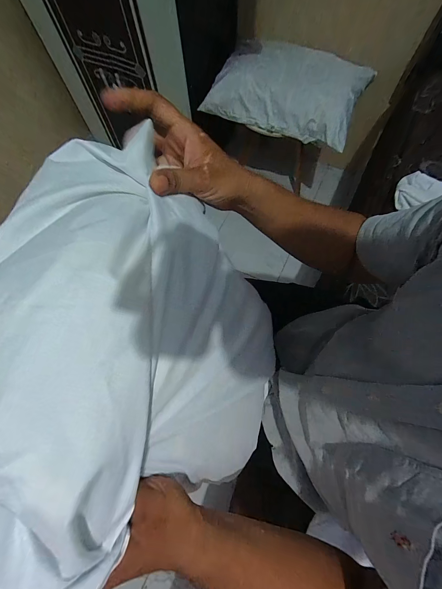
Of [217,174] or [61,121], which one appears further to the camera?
[61,121]

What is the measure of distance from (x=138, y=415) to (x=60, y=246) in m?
0.117

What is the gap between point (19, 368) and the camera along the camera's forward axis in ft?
0.433

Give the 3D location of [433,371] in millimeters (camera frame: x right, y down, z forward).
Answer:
(194, 70, 239)

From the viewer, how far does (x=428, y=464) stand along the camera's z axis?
22.0 cm

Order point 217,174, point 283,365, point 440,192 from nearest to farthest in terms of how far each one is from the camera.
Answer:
point 217,174 < point 283,365 < point 440,192

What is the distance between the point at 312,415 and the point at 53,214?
401 millimetres

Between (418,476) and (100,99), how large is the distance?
1553 mm

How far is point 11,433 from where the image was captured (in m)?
0.122

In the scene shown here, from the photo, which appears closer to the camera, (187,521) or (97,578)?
(97,578)

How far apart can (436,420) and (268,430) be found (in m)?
0.349

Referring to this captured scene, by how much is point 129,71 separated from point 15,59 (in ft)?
1.967

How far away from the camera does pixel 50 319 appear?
5.59 inches

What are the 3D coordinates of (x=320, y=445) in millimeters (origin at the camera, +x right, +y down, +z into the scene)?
(134, 203, 352)

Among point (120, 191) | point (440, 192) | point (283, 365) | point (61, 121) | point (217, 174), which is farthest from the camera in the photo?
point (61, 121)

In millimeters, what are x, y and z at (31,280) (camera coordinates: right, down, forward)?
(-112, -8, 154)

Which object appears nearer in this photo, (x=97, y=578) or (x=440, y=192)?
(x=97, y=578)

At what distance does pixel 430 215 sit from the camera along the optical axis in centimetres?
29.1

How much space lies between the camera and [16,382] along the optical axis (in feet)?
0.424

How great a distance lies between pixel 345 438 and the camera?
0.316 meters

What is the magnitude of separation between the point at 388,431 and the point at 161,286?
270 mm

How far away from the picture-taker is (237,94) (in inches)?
39.66

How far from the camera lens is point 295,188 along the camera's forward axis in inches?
63.66
